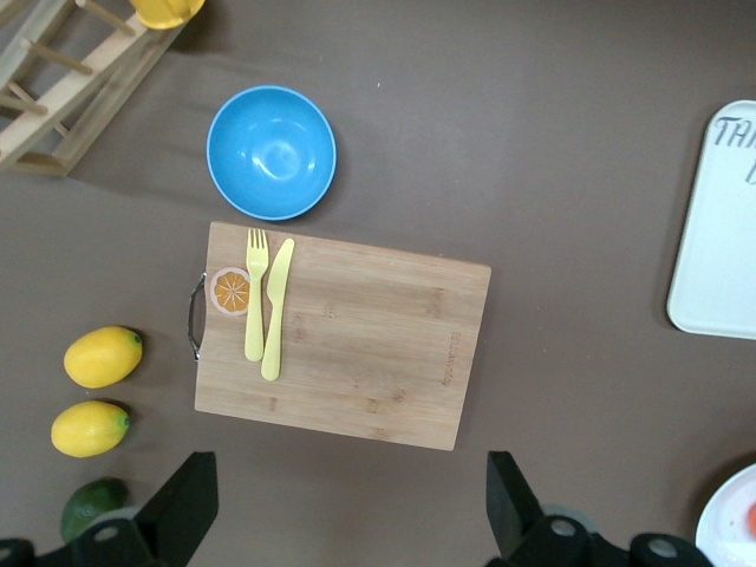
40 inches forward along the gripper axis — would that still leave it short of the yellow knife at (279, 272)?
No.
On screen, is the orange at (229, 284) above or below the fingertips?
In the image, the orange at (229, 284) is above the fingertips.
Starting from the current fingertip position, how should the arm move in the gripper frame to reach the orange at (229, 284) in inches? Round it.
7 inches left, 1 inch up, 15 inches forward.
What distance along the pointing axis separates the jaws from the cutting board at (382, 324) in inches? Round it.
15 inches.
